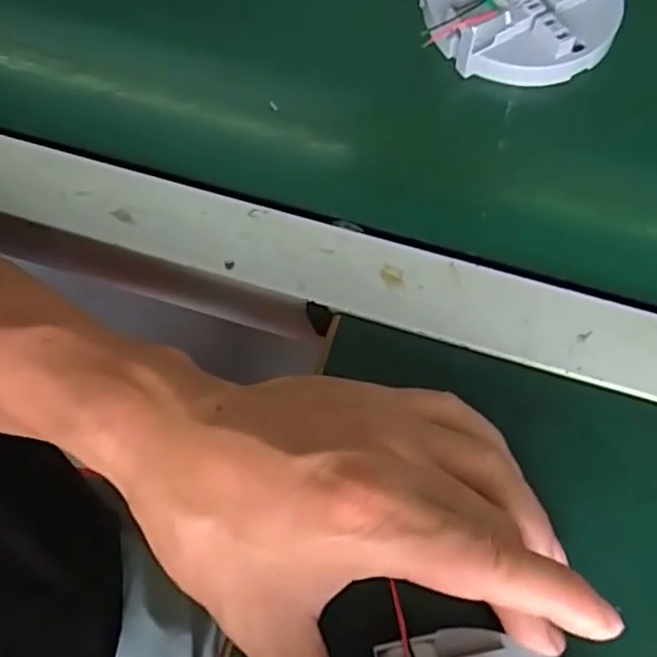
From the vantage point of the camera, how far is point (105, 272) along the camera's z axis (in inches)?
13.70

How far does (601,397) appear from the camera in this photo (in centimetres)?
28.6

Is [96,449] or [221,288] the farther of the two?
[221,288]

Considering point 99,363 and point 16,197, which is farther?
point 16,197

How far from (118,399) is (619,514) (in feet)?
0.68

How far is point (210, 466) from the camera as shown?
22.4 cm

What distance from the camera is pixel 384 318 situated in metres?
0.30

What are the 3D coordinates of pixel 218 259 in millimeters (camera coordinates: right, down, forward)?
(-50, -31, 308)

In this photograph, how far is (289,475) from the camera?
0.22 meters

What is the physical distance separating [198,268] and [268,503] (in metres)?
0.13

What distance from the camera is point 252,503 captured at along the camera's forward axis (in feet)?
0.72

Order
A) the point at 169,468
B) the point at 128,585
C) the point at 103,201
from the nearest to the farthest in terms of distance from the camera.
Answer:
1. the point at 169,468
2. the point at 103,201
3. the point at 128,585

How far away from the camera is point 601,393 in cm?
28.6

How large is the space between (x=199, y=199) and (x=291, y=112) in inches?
32.44

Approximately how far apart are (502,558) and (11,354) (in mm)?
180

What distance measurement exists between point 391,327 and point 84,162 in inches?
6.62

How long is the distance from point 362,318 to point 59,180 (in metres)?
0.16

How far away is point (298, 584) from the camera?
0.727 ft

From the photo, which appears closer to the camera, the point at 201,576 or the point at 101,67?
the point at 201,576

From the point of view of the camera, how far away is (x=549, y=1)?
13.59 inches

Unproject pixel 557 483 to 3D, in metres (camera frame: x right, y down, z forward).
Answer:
(0.099, 0.067, 0.291)

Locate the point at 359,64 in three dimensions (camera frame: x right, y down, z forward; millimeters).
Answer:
(43, -364, 922)

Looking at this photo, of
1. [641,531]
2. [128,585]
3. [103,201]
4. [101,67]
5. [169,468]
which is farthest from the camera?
[101,67]
